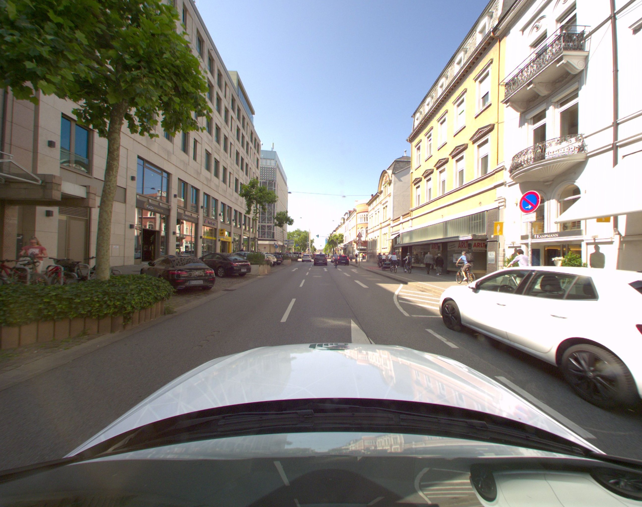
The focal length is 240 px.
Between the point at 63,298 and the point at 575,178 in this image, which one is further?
the point at 575,178

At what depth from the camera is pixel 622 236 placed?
26.9 ft

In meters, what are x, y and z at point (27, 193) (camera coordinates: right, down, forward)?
(-10.86, -2.10, 8.75)

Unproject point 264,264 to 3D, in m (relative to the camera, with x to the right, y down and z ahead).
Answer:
(-4.65, 0.89, 18.37)

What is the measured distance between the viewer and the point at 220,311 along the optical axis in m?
6.56

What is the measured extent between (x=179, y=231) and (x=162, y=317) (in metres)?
19.6

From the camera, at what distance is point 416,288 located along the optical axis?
471 inches

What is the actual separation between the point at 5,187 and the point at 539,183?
22.0 meters

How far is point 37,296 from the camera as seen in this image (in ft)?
13.5

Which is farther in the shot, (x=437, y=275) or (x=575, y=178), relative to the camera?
(x=437, y=275)

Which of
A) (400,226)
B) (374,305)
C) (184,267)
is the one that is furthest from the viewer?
(400,226)

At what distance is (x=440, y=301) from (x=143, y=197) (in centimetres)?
2091

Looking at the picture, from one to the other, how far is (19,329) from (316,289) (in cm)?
799

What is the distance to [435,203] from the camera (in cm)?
2160

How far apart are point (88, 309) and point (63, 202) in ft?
30.5

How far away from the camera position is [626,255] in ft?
26.9

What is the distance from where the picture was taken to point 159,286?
5.95m

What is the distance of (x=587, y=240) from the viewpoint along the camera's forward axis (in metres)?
9.23

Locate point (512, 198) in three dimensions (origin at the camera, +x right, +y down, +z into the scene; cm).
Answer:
(1005, -284, 1295)

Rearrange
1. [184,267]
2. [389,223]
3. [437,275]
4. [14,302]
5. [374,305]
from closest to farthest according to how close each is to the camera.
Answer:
[14,302], [374,305], [184,267], [437,275], [389,223]

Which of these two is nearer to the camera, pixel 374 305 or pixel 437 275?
pixel 374 305

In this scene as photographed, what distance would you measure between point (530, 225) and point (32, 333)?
17587 millimetres

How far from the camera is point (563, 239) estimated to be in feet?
33.1
